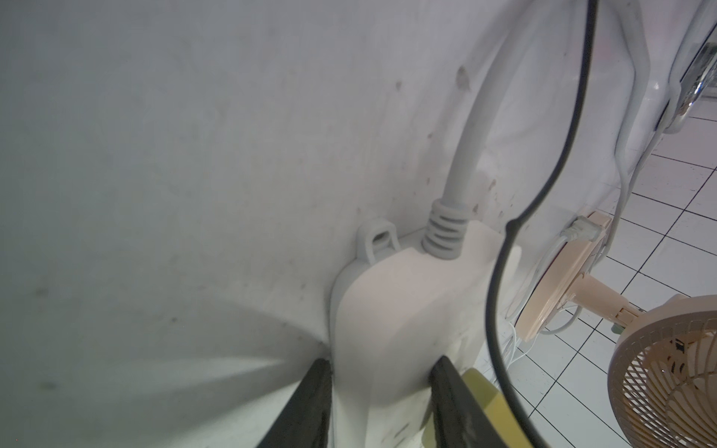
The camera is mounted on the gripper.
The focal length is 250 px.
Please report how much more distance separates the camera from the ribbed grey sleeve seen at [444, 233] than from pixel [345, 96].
Roughly 24 millimetres.
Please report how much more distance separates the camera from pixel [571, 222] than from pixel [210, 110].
Roughly 257 millimetres.
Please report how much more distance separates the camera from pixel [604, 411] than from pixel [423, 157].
Roughly 499 millimetres.
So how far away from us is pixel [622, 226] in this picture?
About 518 millimetres from the camera.
